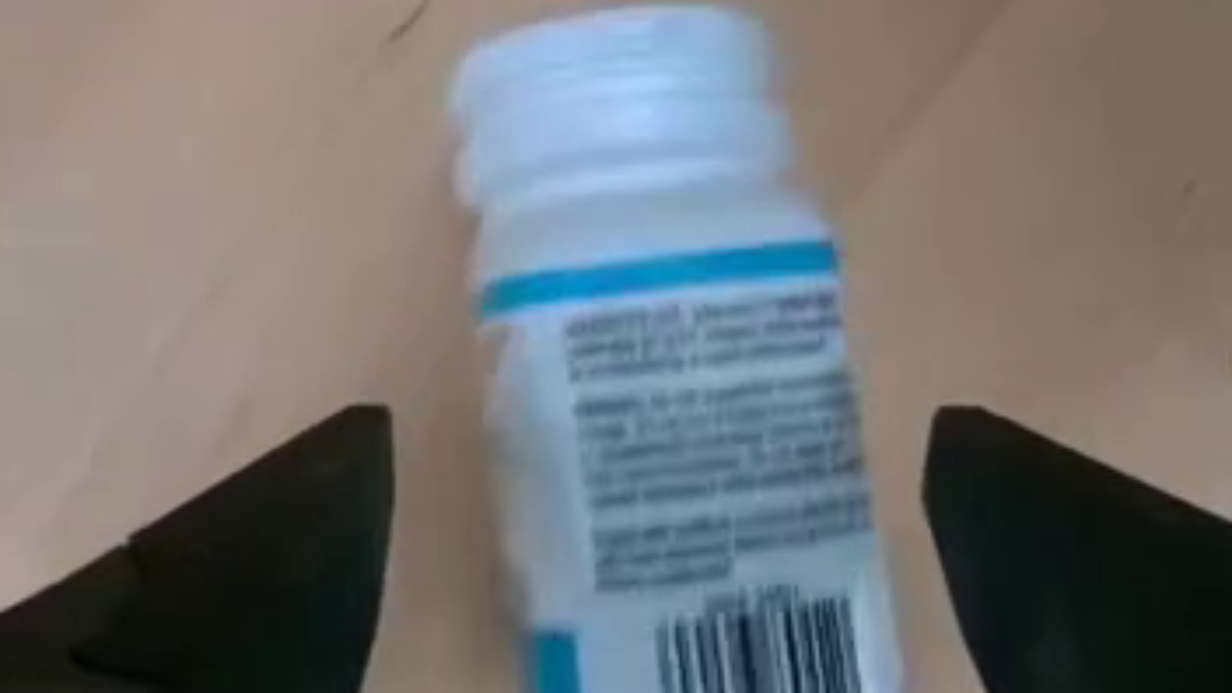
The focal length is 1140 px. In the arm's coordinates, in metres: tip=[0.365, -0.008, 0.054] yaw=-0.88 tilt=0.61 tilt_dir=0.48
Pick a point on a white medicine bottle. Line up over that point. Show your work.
White medicine bottle: pixel (680, 474)
Going straight down, the gripper lands at: (654, 470)
Gap right in the picture ≈ 0.003 m
Gap up in the picture ≈ 0.000 m
Picture right, in the arm's axes = (cos(yaw), sin(yaw)) = (cos(-0.88), sin(-0.88)) = (0.637, -0.771)
Picture up, in the arm's axes = (-sin(yaw), cos(yaw)) = (0.771, 0.637)
Move = gap right × picture right + gap up × picture up = 0.003 × (0.637, -0.771) + 0.000 × (0.771, 0.637) = (0.002, -0.002) m
New position = tip + move = (0.365, -0.008) + (0.002, -0.002) = (0.367, -0.010) m
Distance to move = √(0.002² + (-0.002)²) = 0.003 m
Lined up to begin with (within 0.02 m)? 0.003 < 0.02, so yes
